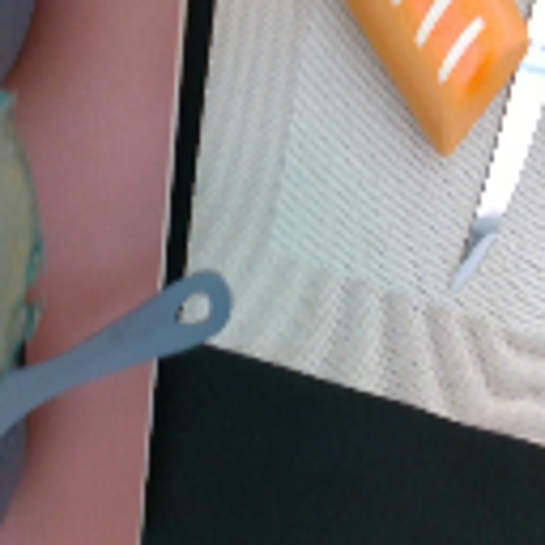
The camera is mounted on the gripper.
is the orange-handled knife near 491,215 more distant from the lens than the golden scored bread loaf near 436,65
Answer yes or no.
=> yes
